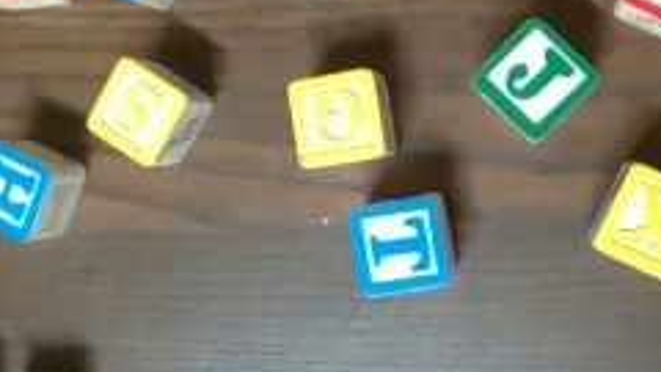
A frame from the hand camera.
the yellow-faced cube near (340,103) width (real) ... 3.2 centimetres
the yellow-faced cube near (340,103) camera distance ... 30.4 centimetres
